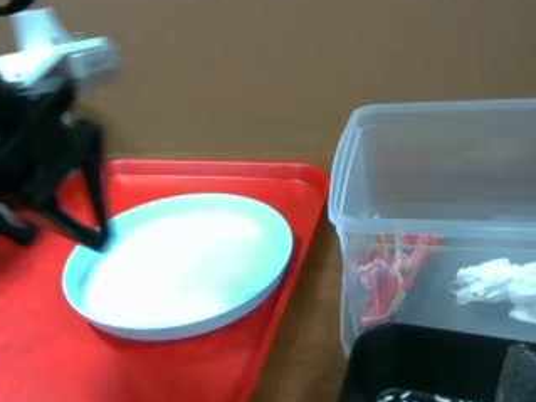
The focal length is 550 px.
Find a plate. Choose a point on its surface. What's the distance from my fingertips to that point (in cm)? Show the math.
Where the fingertips would meet: pixel (235, 370), depth: about 9.5 cm
Plate: pixel (187, 269), depth: about 44.5 cm
Ahead = object depth - fingertip depth = 44.5 - 9.5 = 35.0 cm
Right of the fingertips: about -4.0 cm
Down from the fingertips: about 4.7 cm
Straight-line distance = sqrt(ahead^2 + right^2 + down^2) = sqrt(35.0^2 + (-4.0)^2 + 4.7^2) = 35.5 cm
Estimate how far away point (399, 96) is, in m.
0.57
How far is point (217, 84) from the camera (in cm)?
61.8
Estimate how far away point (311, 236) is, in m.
0.46
